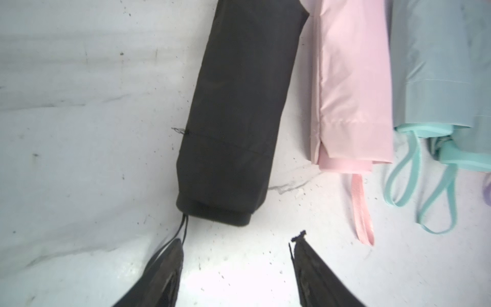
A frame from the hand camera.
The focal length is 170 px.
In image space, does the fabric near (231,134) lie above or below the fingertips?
above
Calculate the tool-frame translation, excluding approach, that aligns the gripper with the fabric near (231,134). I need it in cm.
left 1 cm; up 4 cm
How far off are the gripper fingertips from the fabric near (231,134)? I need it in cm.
6 cm
